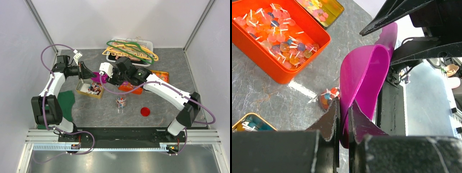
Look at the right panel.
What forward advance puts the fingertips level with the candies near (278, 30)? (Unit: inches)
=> 11
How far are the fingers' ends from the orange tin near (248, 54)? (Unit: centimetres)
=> 30
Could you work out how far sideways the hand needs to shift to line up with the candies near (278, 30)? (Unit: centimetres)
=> left: 17
